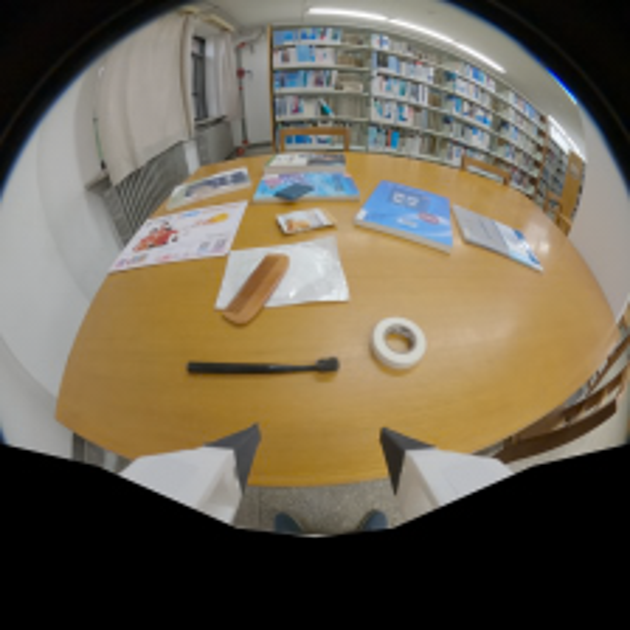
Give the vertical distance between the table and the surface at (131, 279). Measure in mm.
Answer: 0 millimetres.
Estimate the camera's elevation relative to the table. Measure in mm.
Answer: 247 millimetres.
